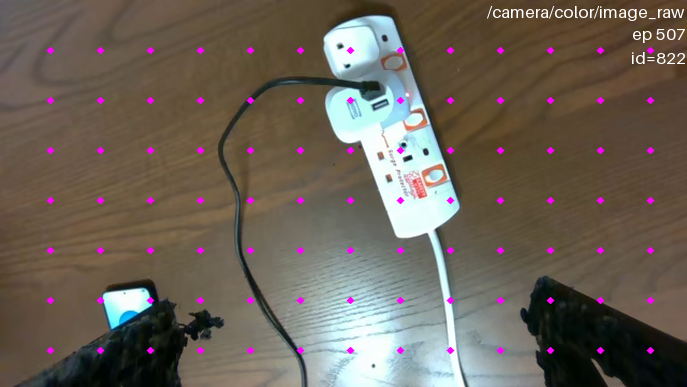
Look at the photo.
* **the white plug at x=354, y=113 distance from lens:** 0.295 meters
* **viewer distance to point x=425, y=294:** 0.360 meters
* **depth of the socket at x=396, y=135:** 0.317 meters
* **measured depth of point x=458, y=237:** 0.347 meters
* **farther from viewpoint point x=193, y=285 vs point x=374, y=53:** point x=193, y=285
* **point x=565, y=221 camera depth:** 0.326 meters
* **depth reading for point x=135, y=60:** 0.392 meters
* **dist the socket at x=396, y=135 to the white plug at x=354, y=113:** 0.048 meters
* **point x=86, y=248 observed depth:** 0.438 meters
